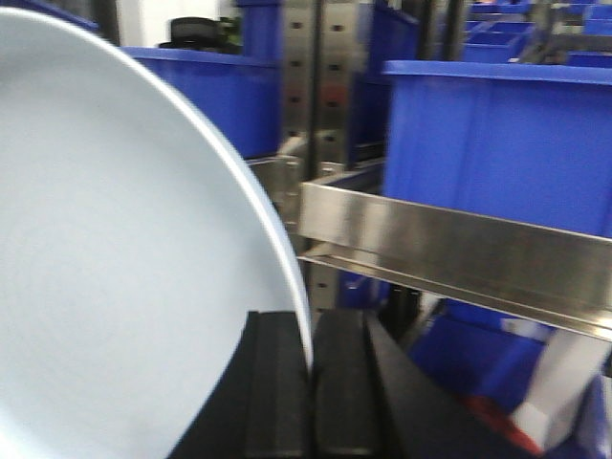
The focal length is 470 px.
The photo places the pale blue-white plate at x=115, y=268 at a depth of 0.147 m.
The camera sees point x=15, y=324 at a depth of 0.160 m.
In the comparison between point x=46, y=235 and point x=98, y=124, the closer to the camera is point x=98, y=124.
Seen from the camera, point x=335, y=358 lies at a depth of 0.097 m.
